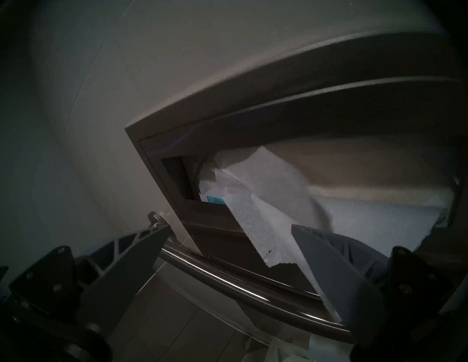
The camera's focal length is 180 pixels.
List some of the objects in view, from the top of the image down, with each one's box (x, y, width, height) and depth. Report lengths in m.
1. metal paper towel dispenser: [126, 31, 341, 260]; 0.076 m
2. metal grab bar: [160, 242, 194, 101]; 0.168 m

